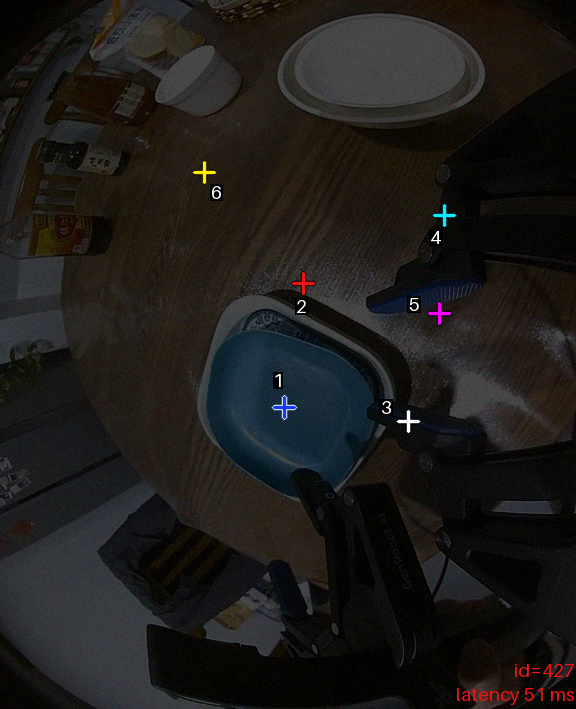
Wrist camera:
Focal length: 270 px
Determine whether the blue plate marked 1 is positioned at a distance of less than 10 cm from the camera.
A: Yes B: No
B
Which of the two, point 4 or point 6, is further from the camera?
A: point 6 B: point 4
A
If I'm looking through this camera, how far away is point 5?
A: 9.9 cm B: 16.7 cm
B
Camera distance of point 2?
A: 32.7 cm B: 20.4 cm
B
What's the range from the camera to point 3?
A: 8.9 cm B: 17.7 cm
A
